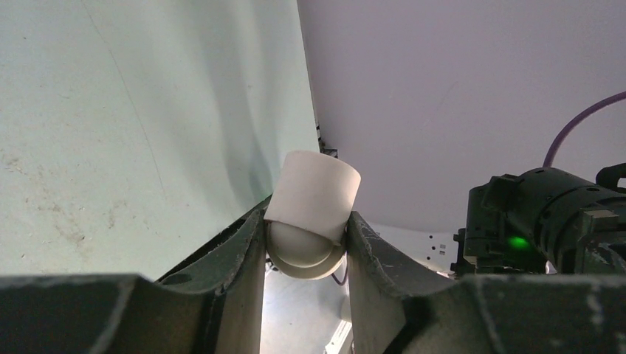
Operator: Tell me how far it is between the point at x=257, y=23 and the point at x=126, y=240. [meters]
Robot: Approx. 0.419 m
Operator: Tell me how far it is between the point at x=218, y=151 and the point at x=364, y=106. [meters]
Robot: Approx. 0.418 m
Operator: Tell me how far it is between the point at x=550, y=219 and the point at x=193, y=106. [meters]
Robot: Approx. 0.434 m
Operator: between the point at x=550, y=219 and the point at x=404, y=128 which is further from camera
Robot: The point at x=404, y=128
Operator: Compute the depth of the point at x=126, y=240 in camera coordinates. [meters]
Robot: Approx. 0.381 m
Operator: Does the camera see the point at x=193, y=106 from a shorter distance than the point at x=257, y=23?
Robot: Yes
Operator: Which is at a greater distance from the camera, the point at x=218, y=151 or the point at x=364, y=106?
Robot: The point at x=364, y=106
